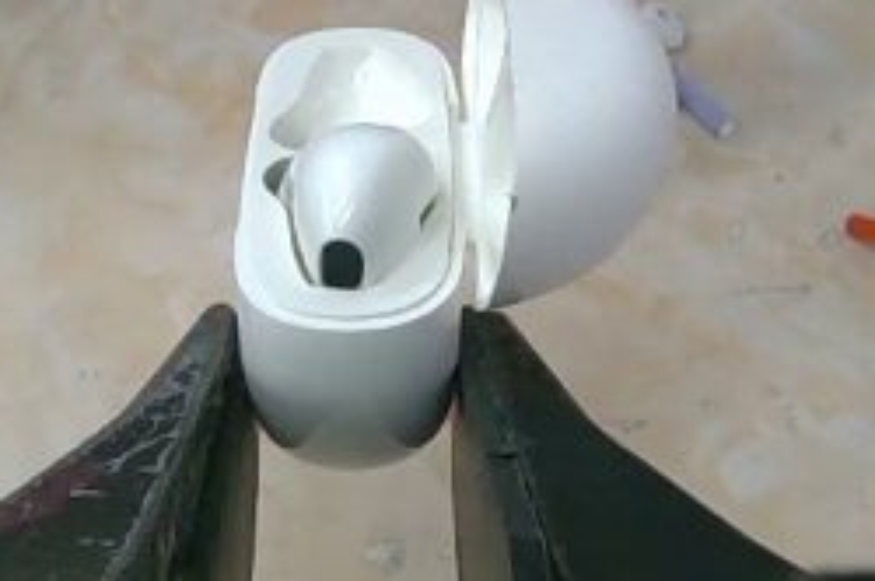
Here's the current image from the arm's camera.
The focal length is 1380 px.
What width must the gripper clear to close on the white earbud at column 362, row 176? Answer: 1.3 centimetres
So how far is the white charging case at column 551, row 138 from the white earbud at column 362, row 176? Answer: 1.7 centimetres
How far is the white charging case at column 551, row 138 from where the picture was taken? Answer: 11.2 centimetres
